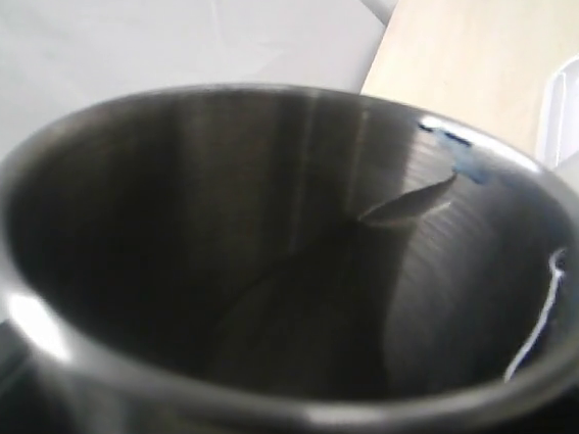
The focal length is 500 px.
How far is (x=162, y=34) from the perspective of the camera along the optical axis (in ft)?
1.888

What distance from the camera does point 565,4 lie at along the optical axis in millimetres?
455

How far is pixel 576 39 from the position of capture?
0.416 meters

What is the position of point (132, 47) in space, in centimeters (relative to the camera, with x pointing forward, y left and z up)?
(54.7, 17.3, 18.6)

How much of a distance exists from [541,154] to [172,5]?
445 millimetres

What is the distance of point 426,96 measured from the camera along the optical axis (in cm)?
55.0

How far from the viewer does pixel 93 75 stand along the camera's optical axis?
1.680 ft

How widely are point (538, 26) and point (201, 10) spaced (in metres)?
0.380

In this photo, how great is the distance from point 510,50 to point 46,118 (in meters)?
0.444

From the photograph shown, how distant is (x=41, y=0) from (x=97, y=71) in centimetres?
8.6

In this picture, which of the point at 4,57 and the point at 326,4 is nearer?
the point at 4,57

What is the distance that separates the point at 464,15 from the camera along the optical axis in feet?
1.949

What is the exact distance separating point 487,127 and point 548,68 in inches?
2.59

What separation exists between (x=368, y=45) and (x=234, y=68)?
0.270 m

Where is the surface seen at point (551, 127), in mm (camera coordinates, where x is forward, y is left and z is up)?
(376, -194, 67)

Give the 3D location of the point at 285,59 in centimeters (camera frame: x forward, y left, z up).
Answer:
(67.8, 0.6, 21.4)

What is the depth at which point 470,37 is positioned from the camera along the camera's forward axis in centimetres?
55.3

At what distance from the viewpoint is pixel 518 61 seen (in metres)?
0.459

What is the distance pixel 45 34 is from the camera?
49.3 cm

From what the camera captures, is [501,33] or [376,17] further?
[376,17]
